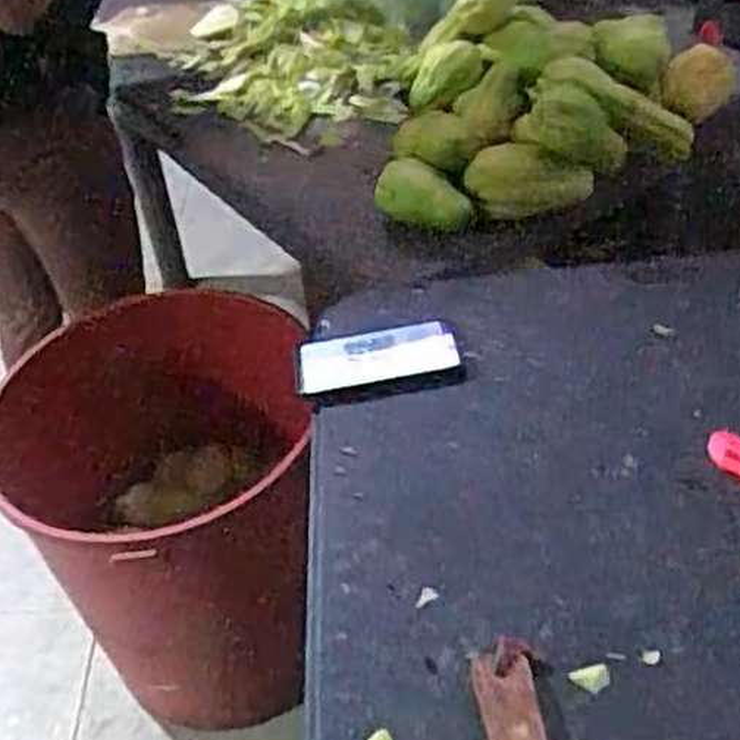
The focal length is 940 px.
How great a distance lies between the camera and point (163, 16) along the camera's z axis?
1.63m

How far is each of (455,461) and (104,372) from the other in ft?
2.59

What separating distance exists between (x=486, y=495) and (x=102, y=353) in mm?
829

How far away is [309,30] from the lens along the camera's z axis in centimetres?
151.7

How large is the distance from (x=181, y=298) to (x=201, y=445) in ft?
0.81

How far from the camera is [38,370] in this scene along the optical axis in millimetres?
1489

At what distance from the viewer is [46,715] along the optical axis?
149.7 cm

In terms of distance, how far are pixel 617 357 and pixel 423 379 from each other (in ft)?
0.65

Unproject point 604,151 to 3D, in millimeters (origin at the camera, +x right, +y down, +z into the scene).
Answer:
(289, -269, 1143)

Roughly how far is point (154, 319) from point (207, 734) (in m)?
0.63

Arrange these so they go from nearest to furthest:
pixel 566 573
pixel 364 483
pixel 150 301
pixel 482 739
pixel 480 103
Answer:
pixel 482 739
pixel 566 573
pixel 364 483
pixel 480 103
pixel 150 301

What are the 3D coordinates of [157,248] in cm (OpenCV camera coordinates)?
(-52.0, -29.9, 231.8)

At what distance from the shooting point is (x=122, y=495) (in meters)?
1.52

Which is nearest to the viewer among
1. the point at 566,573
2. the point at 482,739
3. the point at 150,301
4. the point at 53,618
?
the point at 482,739

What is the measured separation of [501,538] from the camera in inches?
31.85

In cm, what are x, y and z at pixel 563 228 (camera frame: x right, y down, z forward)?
(22.6, -16.6, 109.3)

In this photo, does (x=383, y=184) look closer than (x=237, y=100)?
Yes

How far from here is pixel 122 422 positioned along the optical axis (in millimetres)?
1503

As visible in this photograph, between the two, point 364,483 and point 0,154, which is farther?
point 0,154

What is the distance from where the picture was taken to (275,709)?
56.30 inches

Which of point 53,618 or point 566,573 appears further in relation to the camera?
point 53,618

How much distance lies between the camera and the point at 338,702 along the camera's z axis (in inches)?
28.44

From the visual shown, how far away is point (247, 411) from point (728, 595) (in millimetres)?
866
